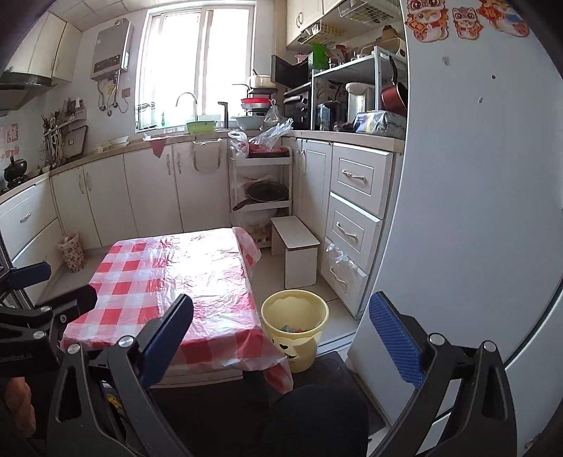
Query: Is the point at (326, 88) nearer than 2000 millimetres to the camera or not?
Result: Yes.
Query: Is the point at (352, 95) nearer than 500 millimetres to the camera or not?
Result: No.
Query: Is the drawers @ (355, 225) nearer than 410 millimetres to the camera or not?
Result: No.
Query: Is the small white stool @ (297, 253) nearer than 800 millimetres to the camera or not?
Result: No.
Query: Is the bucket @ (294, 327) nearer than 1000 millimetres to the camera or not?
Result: Yes.
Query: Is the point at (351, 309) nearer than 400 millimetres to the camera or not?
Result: No.
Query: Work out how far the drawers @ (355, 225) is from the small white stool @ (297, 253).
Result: 358 millimetres.
